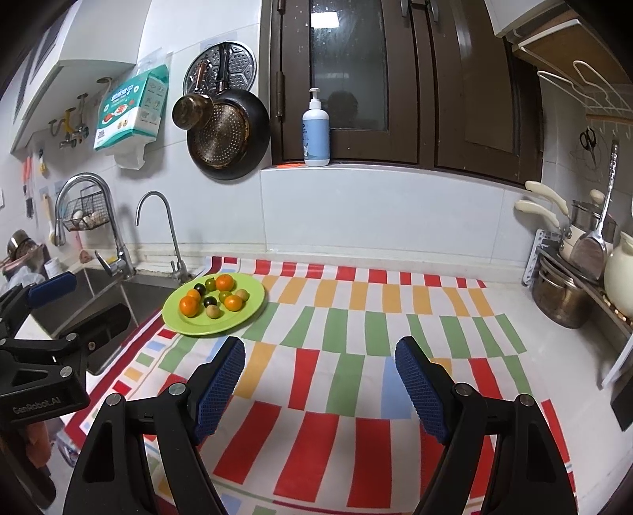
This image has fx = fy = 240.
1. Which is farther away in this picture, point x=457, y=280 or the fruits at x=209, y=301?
Point x=457, y=280, it's more distant.
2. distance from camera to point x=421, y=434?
23 cm or so.
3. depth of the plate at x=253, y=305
Somewhere near 45 cm.
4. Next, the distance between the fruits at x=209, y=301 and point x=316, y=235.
~29 cm
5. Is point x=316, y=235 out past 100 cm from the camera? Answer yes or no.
no
